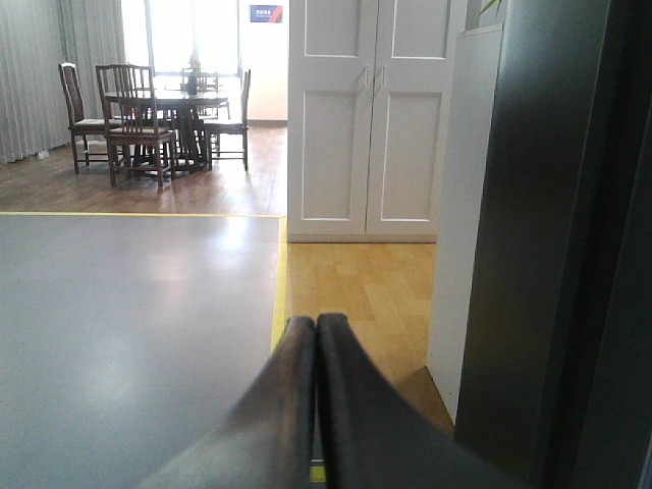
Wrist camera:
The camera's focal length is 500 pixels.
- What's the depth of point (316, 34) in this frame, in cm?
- 238.3 centimeters or so.
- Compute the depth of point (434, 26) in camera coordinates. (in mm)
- It's roughly 2399 millimeters from the lens.
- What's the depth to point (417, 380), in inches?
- It's about 62.4 inches away.
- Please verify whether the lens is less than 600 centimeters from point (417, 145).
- Yes.
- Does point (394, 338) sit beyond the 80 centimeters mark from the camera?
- Yes.
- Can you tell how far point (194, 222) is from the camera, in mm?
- 3277 millimeters.
